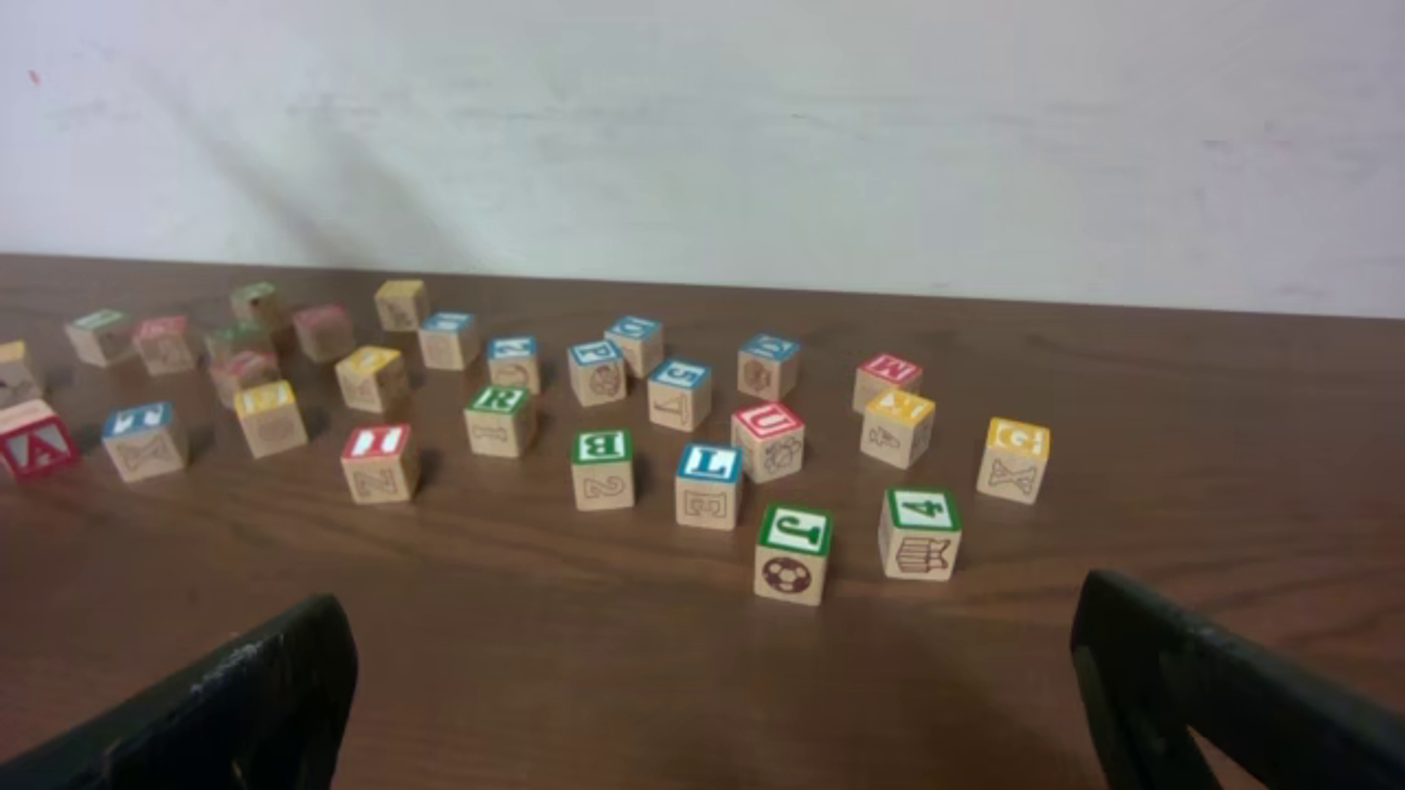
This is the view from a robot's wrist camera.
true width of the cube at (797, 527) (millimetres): 29
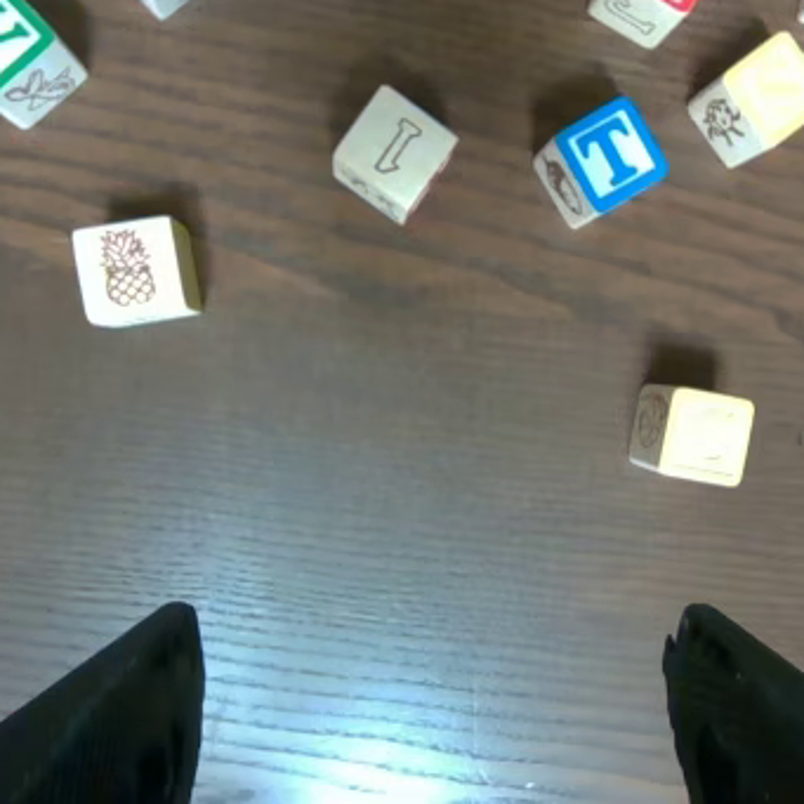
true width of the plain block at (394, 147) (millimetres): 31
